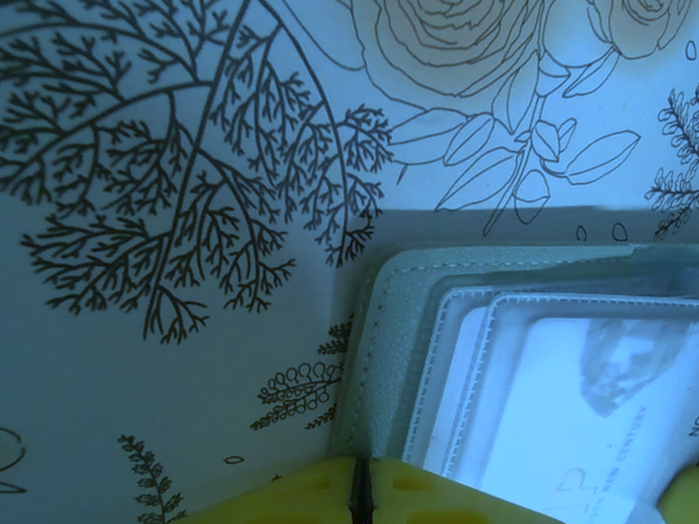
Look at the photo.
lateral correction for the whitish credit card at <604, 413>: right
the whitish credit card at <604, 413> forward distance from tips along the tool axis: 0.4 in
